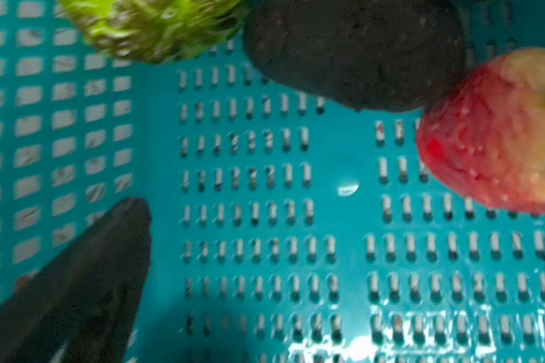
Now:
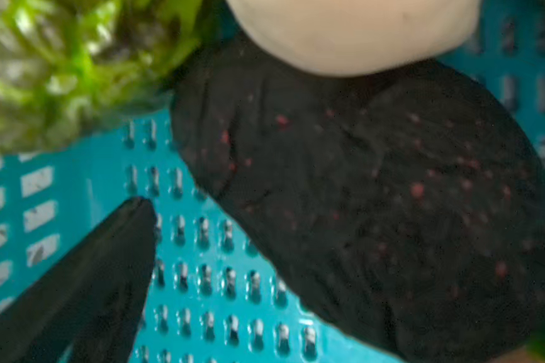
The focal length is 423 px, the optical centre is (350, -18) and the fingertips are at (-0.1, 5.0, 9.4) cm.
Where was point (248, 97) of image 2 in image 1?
out of view
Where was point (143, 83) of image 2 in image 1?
[213, 15]
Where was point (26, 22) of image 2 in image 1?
out of view
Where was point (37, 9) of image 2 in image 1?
out of view
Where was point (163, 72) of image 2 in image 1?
[224, 11]
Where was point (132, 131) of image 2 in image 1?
[183, 79]
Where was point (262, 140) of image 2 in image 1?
[300, 13]
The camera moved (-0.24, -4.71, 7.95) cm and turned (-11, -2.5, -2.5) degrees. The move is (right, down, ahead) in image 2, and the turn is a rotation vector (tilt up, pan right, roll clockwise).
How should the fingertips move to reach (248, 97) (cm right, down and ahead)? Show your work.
In image 1: out of view, so can't triangulate
Depth by eye ≈ 8.6 cm
Right of the camera = (x − centre x) × depth / focal length = (248 − 350) × 8.6 / 423 = -2.1 cm
Down from the camera = (y − centre y) × depth / focal length = (97 − (-18)) × 8.6 / 423 = 2.3 cm
Offset = (right, down, depth) − fingertips = (-2.1, 2.3, 8.6) − (-0.1, 5.0, 9.4) = (-2.0, -2.7, -0.8) cm
If I closed now, would that point be between the fingertips? no
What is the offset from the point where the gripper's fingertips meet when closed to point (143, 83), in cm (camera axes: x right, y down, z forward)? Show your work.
In image 1: (213, 15)
Lens distortion: small
Corrected for the turn = (213, 15) rotated by (11, 2.5, 2.5) degrees = (233, -72)
Disparity in y = -72 − 83 = -155 px
Pixels from centre = -72 − (-18) = -54 px
Depth = (focal length × move down − pixels from centre × move ahead) / disparity = (423 × (-4.71) − (-54) × 7.95) / (-155) = (-1992.33 − (-429.3)) / (-155) = -1563.03 / (-155) = 10.1 cm
Right of the camera = (x − centre x) × depth / focal length = (143 − 350) × 10.1 / 423 = -4.9 cm
Down from the camera = (y − centre y) × depth / focal length = (83 − (-18)) × 10.1 / 423 = 2.4 cm
Offset = (right, down, depth) − fingertips = (-4.9, 2.4, 10.1) − (-0.1, 5.0, 9.4) = (-4.8, -2.6, 0.7) cm
If I closed now, would that point be between the fingertips? no
